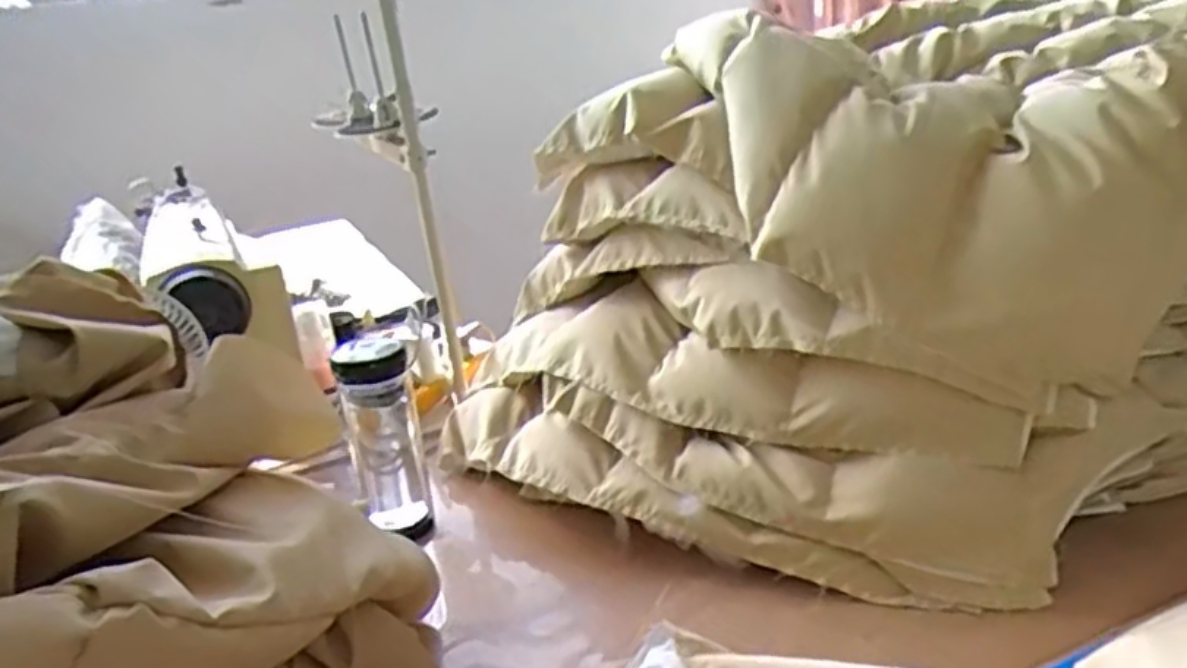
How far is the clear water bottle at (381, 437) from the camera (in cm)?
84.4
